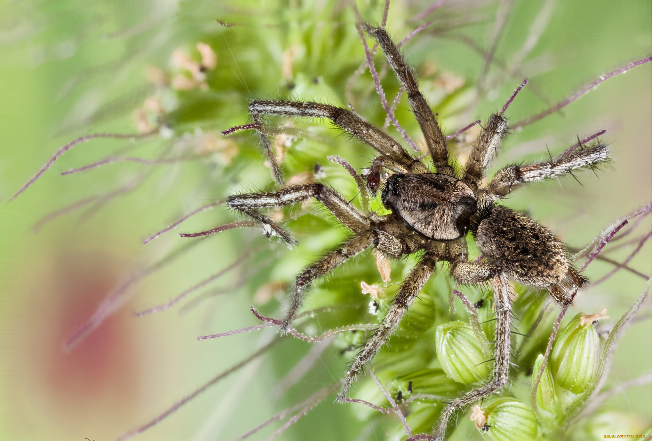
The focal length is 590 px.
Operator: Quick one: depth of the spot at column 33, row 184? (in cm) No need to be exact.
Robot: Close to 2cm.
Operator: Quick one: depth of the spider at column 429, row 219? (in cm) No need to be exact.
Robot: Close to 2cm.
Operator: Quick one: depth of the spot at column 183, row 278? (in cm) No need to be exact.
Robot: Close to 2cm.
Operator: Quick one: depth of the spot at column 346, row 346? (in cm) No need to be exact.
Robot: Close to 2cm.
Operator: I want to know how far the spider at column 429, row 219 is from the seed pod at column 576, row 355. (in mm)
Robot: Approximately 6mm.
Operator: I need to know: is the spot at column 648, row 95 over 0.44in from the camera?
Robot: Yes.
